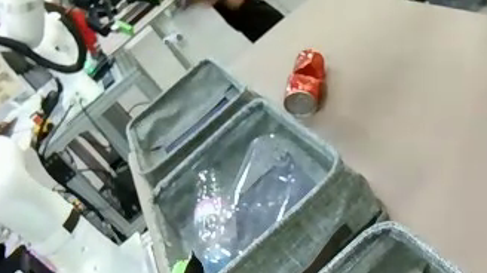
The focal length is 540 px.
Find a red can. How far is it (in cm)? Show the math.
Pixel: (308, 77)
Edges: (288, 79), (324, 88)
Apparent size = sqrt((324 - 288)**2 + (88 - 79)**2) = 37 px
Real size ~ 5.7 cm
Distance = focal length * real size / apparent size = 540 * 5.7 / 37 = 83.2 cm
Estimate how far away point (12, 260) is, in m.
2.303
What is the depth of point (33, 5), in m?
1.009
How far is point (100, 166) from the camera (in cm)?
290.5
